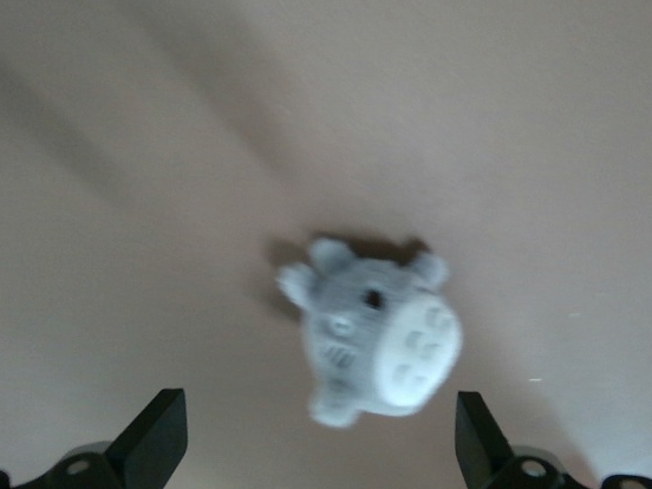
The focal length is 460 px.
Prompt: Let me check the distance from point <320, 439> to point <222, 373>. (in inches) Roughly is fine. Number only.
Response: 4

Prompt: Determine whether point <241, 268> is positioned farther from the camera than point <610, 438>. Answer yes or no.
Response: No.

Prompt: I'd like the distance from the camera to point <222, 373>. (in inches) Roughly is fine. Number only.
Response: 12

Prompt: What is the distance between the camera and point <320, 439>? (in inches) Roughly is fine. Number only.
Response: 14

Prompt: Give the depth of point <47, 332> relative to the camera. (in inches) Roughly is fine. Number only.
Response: 11

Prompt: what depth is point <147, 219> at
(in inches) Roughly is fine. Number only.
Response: 10

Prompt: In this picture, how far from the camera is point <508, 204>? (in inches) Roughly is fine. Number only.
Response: 11

